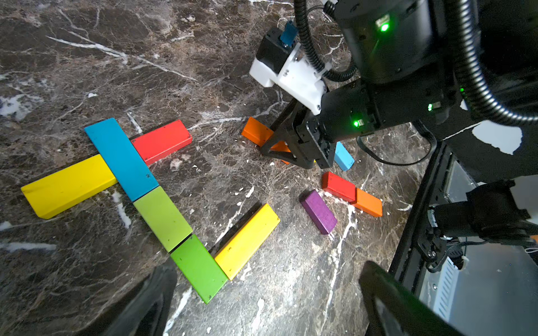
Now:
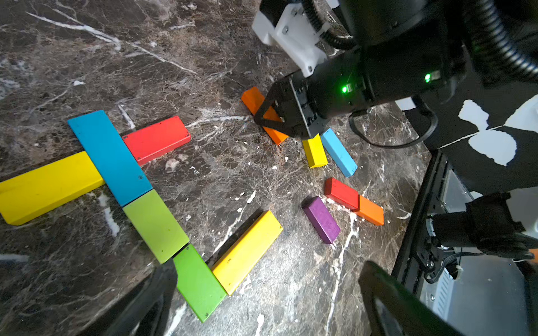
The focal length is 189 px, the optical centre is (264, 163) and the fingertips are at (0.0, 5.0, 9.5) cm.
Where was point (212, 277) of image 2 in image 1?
[214, 264]
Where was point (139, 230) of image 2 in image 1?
[148, 223]
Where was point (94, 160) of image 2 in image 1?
[107, 162]
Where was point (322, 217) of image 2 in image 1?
[318, 209]
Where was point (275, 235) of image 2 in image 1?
[273, 226]
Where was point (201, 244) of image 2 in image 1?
[204, 235]
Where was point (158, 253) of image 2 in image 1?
[165, 242]
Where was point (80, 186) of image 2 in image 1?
[96, 184]
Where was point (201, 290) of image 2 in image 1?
[204, 275]
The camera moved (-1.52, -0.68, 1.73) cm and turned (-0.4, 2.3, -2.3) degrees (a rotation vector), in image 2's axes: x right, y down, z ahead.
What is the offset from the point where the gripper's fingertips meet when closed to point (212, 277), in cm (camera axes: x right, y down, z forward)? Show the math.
In image 1: (214, 264)
Lens distortion: small
With the camera's turn undone = (214, 264) rotated by (0.4, -2.3, 2.3) degrees = (202, 261)
Disparity in y = 261 - 277 = -16 px
Pixels from centre = 261 - 163 = 98 px
Depth = (focal length * move down - pixels from centre * move ahead) / disparity = (189 * (-0.68) - 98 * 1.73) / (-16) = (-128.52 - 169.54) / (-16) = -298.06 / (-16) = 18.6 cm
Right of the camera: about -5.1 cm
Down from the camera: about 10.5 cm
Offset = (right, down, depth) - fingertips = (-5.1, 10.5, 18.6) - (0.0, 5.0, 9.5) = (-5.1, 5.5, 9.1) cm
Between the fingers? no
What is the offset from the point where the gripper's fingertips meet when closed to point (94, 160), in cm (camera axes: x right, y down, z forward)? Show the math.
In image 1: (107, 162)
Lens distortion: small
With the camera's turn undone = (107, 162) rotated by (0.4, -2.3, 2.3) degrees = (94, 154)
Disparity in y = 154 - 160 = -6 px, too small to triangulate
Estimated depth: about 17.1 cm
Right of the camera = (x - centre x) * depth / focal length = (94 - 264) * 17.1 / 189 = -15.4 cm
Down from the camera = (y - centre y) * depth / focal length = (160 - 163) * 17.1 / 189 = -0.3 cm
Offset = (right, down, depth) - fingertips = (-15.4, -0.3, 17.1) - (0.0, 5.0, 9.5) = (-15.4, -5.3, 7.6) cm
Between the fingers? no
